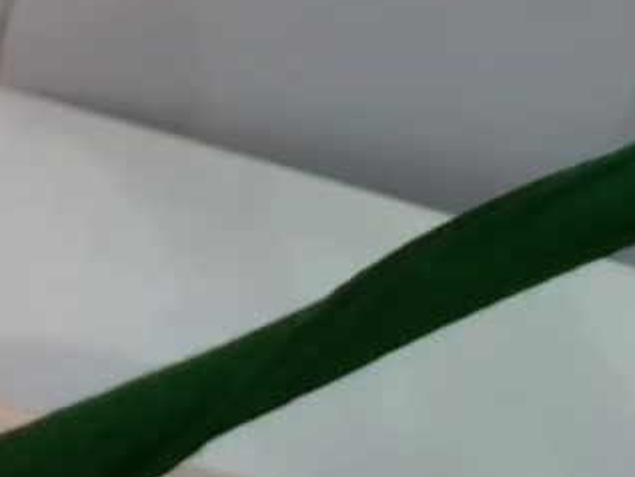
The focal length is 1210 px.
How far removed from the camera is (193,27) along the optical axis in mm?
774

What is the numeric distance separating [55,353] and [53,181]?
15.8cm

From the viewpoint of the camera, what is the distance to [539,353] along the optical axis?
2.202 ft

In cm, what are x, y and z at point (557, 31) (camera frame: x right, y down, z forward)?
(16.3, -14.0, 83.2)

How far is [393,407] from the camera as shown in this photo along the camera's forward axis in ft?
1.874

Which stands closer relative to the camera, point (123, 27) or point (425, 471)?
point (425, 471)

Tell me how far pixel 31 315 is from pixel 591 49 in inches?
18.61

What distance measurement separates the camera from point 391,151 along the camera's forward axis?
849mm

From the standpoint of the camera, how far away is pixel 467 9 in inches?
31.82

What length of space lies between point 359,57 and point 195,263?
24.7 cm

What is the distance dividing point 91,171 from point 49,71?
12.3 cm

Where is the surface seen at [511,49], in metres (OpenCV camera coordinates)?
(0.131, -0.127, 0.830)

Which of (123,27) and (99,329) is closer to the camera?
(99,329)

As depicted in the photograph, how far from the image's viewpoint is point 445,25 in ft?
2.660

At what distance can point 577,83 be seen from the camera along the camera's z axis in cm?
85.6

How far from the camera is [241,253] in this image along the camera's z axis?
64.6cm

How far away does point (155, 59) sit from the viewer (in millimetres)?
779

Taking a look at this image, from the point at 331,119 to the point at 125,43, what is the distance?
0.146 metres

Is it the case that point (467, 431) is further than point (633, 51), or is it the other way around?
point (633, 51)

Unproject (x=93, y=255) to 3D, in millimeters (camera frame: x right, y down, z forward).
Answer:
(-109, 9, 595)

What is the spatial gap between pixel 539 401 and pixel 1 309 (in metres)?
0.275
